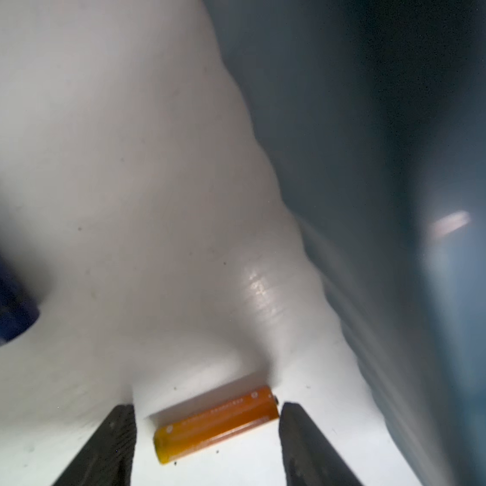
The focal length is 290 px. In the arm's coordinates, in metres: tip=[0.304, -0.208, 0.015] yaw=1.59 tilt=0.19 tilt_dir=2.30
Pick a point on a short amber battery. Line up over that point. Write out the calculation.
Short amber battery: at (215, 418)
Where the gripper would land: (208, 400)
Gap right in the picture ≈ 0.002 m
Gap up in the picture ≈ -0.005 m
Picture right, in the arm's axes = (cos(yaw), sin(yaw)) = (cos(1.59), sin(1.59)) = (-0.019, 1.000)
Picture up, in the arm's axes = (-sin(yaw), cos(yaw)) = (-1.000, -0.019)
Move = gap right · picture right + gap up · picture up = 0.002 · (-0.019, 1.000) + (-0.005) · (-1.000, -0.019) = (0.005, 0.002) m
Target = tip + move = (0.304, -0.208) + (0.005, 0.002) = (0.309, -0.206) m
Length of the move = √(0.005² + 0.002²) = 0.005 m
Lined up before moving (within 0.02 m)? 0.005 < 0.02, so yes
